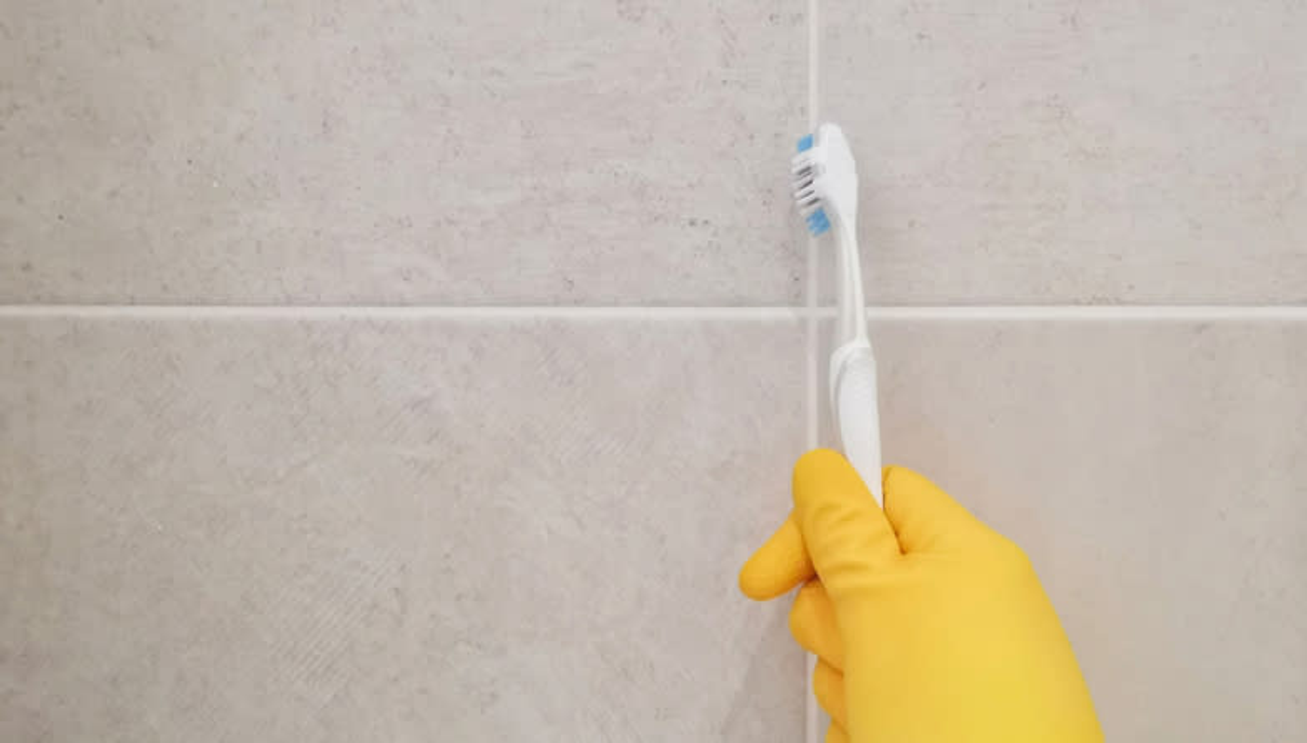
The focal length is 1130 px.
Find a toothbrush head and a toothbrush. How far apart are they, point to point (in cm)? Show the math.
Toothbrush head: at (825, 179), depth ≈ 33.3 cm
Toothbrush: at (852, 341), depth ≈ 33.4 cm
Difference across the image ≈ 4.9 cm
Depth difference = 33.4 - 33.3 = 0.1 cm
Distance = √(difference across the image² + depth difference²) = √(4.9² + 0.1²) = 4.9 cm
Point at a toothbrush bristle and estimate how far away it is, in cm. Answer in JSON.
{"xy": [808, 186], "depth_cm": 33.8}
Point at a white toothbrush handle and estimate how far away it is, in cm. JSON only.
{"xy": [858, 411], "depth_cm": 33.2}
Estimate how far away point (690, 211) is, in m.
0.355
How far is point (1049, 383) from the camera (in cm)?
35.8
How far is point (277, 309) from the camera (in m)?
0.359
